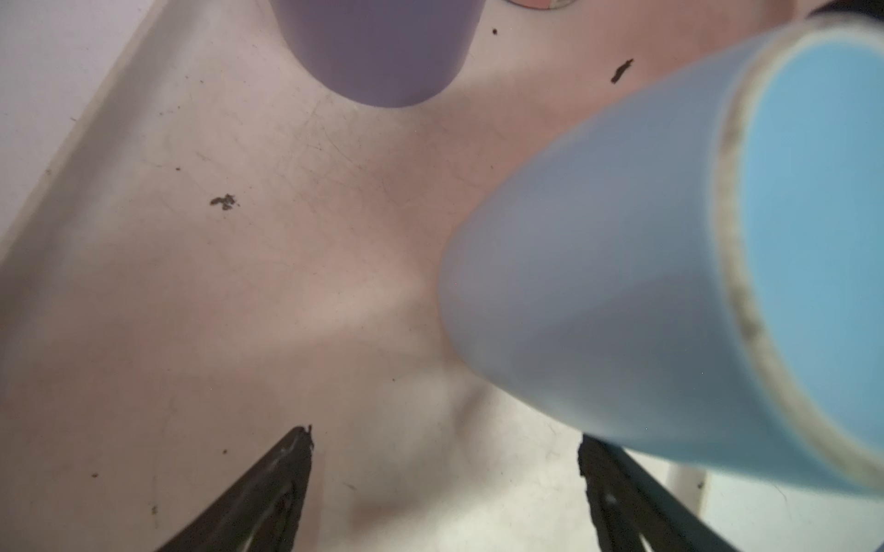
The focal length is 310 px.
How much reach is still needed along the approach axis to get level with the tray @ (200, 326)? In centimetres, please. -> 3.1 centimetres
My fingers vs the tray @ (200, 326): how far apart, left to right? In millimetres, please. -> Left 87 millimetres
